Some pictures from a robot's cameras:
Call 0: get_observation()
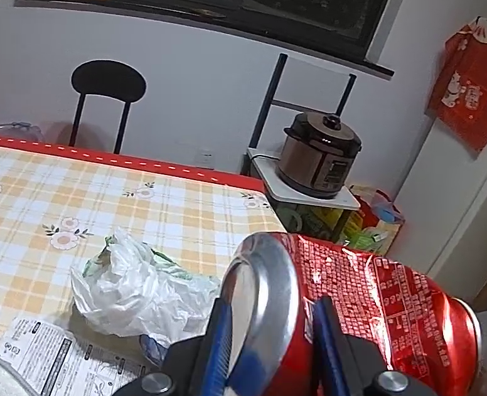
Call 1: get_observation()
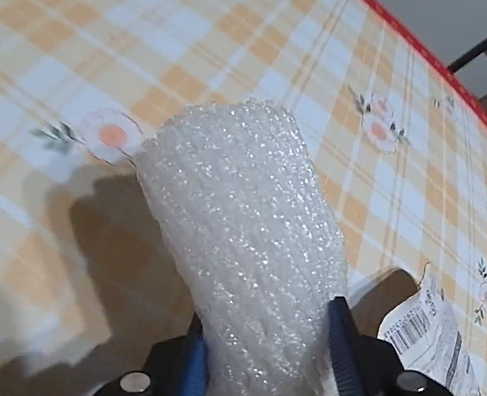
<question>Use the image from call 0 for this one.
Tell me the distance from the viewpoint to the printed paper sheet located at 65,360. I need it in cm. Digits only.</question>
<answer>30</answer>
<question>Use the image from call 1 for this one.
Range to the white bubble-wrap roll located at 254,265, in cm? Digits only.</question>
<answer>11</answer>
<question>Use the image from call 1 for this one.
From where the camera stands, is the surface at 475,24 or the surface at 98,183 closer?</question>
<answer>surface at 98,183</answer>
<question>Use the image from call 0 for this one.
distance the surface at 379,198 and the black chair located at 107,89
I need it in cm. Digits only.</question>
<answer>142</answer>
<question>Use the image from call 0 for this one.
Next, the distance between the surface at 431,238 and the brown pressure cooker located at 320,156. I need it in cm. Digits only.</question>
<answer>72</answer>
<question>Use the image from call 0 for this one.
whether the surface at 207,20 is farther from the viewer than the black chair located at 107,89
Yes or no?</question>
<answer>Yes</answer>
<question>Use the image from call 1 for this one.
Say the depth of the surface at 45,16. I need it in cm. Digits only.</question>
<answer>18</answer>
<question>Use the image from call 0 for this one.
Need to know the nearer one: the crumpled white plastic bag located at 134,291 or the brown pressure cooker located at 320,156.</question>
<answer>crumpled white plastic bag</answer>
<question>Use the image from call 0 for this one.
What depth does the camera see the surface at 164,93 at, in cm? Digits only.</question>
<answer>145</answer>
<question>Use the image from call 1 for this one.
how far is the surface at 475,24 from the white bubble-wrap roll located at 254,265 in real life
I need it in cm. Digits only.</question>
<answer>141</answer>
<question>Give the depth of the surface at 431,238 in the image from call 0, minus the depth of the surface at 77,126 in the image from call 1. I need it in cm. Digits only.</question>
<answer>143</answer>
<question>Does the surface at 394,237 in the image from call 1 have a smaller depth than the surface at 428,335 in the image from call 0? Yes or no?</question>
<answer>No</answer>
